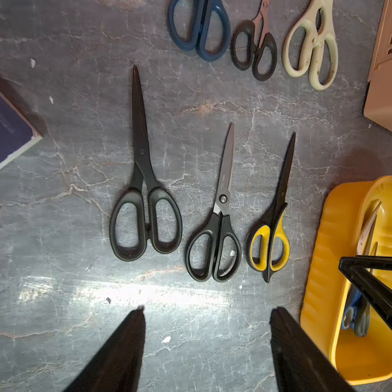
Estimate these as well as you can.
> What depth would a depth sensor at the camera report for pixel x=257, y=42? Round it.
25 centimetres
> Depth comparison between pixel x=201, y=328 and pixel x=135, y=94: which is farther?
pixel x=201, y=328
> How far back from the lens is pixel x=313, y=258? Round it.
30 centimetres
